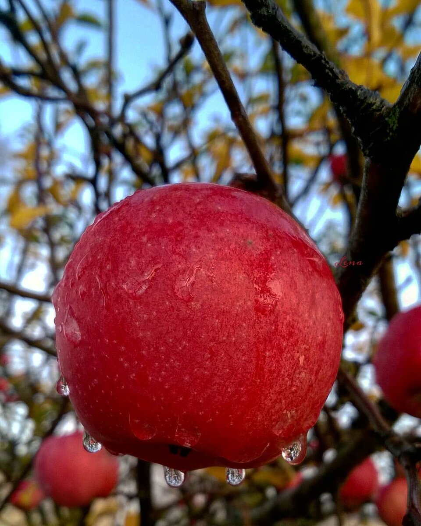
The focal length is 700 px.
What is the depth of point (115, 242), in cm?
17.6
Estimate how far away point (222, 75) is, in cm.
17.9
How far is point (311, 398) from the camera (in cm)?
17.6
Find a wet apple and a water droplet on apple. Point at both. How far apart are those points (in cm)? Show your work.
Wet apple: pixel (198, 330), depth ~ 16.8 cm
Water droplet on apple: pixel (71, 328), depth ~ 17.7 cm
Difference in the image plane ~ 3.2 cm
Depth difference = 17.7 - 16.8 = 0.9 cm
Total distance = sqrt(difference in the image plane**2 + depth difference**2) = sqrt(3.2**2 + 0.9**2) = 3.3 cm
